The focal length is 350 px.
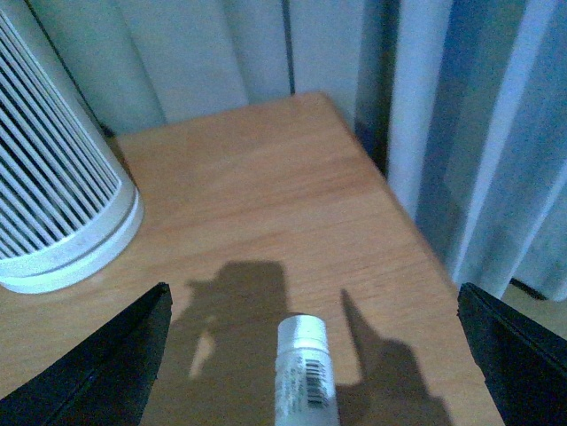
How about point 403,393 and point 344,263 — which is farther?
point 344,263

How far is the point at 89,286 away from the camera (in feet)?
0.849

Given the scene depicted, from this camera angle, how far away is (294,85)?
425mm

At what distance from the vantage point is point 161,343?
3.71 inches

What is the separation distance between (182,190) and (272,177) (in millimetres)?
84

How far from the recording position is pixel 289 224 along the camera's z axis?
0.275 metres

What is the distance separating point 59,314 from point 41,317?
0.53 inches

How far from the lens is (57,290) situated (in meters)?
0.259

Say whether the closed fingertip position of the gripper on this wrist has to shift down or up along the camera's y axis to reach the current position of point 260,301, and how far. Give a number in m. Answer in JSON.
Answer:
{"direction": "down", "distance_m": 0.032}

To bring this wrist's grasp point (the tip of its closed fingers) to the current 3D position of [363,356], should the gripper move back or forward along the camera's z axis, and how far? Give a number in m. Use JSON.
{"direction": "forward", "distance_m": 0.094}

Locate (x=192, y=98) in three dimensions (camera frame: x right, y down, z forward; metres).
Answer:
(-0.105, -0.137, 0.404)

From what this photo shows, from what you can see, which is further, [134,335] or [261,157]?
[261,157]

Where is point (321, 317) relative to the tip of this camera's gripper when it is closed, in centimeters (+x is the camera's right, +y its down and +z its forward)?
(1.5, 3.8, 11.5)

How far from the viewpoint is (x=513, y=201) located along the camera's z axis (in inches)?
20.15

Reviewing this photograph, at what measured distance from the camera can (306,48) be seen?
38.7 centimetres

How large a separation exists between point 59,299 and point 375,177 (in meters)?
0.262

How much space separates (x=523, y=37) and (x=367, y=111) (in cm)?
17.2

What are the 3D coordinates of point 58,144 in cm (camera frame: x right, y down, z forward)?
(-14.6, -4.7, 22.6)

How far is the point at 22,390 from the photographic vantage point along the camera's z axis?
0.062 metres

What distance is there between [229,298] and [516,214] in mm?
480

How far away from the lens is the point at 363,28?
0.367 metres

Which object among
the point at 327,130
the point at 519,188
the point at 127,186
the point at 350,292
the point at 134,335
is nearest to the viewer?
the point at 134,335

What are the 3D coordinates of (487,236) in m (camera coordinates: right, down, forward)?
(0.336, 0.032, 0.577)

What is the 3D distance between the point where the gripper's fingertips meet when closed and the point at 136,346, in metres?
0.047

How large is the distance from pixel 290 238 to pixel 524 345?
0.194 m

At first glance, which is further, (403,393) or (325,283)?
(325,283)

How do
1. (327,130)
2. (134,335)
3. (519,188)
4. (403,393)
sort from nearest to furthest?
(134,335)
(403,393)
(327,130)
(519,188)
